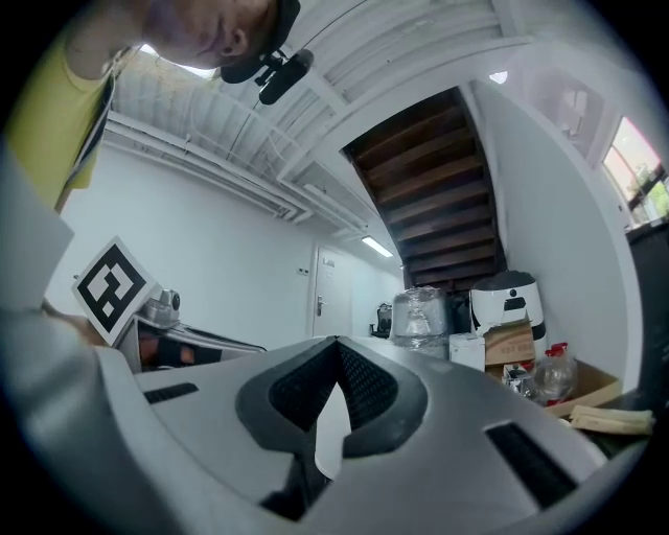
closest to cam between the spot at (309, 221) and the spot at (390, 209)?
The spot at (390, 209)
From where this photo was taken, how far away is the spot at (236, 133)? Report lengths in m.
1.30 m
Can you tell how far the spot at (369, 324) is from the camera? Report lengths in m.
3.75 m
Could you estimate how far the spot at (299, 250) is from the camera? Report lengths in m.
2.57 m
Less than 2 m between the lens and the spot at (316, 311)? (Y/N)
N
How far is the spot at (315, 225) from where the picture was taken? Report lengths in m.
2.92 m
